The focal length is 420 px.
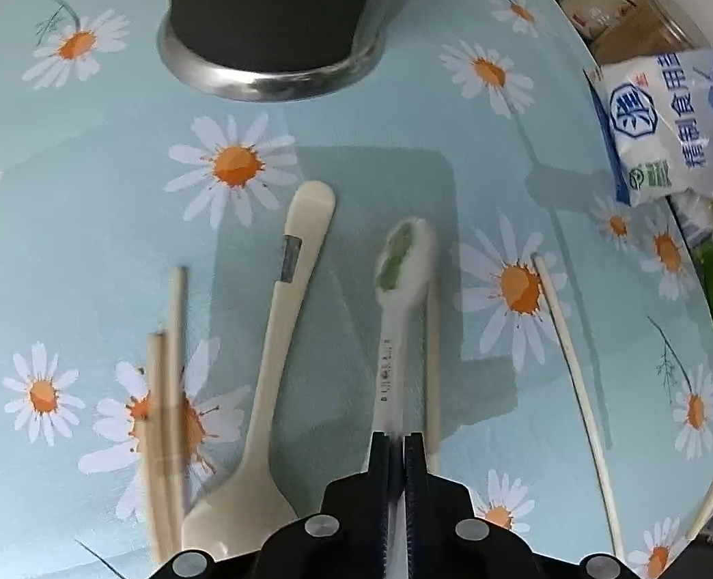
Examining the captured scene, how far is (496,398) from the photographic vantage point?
0.161 metres

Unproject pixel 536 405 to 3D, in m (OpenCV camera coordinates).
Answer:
(0.077, 0.049, 0.165)

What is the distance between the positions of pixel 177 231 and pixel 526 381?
15.4cm

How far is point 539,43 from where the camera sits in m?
0.242

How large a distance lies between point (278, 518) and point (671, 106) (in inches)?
12.26

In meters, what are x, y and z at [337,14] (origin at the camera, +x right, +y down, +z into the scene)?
(-0.010, -0.112, 0.145)

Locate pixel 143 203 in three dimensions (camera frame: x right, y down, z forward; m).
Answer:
(-0.084, -0.036, 0.149)

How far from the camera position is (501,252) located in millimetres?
181

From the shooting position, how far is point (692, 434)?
186 mm

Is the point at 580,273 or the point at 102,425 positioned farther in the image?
the point at 580,273

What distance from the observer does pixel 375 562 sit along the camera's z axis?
0.068 m

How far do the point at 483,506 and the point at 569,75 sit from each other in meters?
0.273

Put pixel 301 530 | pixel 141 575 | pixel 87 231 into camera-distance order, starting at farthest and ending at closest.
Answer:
pixel 87 231 > pixel 141 575 > pixel 301 530

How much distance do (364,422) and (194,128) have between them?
0.139 meters

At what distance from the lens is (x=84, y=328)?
0.132 m

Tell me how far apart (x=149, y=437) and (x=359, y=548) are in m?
0.092

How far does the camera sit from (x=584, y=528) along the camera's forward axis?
154 millimetres

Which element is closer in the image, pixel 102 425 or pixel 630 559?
pixel 102 425

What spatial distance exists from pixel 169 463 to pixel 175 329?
4.7 cm

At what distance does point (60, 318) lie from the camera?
130mm

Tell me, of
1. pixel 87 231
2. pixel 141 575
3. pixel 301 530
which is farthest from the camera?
pixel 87 231

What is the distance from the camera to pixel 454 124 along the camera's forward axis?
0.196 metres

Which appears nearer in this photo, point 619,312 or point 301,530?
point 301,530
